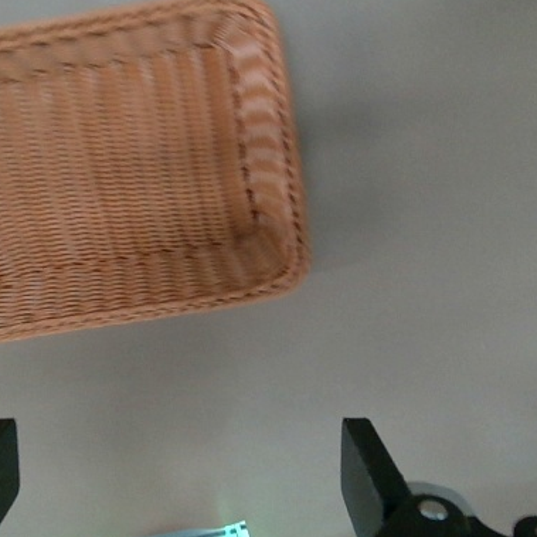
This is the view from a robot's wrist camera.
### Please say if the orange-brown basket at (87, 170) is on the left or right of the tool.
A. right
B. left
B

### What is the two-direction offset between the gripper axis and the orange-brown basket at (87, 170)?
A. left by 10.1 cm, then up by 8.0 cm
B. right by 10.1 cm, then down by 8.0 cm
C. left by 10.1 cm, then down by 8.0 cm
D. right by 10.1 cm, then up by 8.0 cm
A

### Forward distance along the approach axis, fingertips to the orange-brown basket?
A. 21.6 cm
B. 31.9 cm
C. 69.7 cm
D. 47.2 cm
B

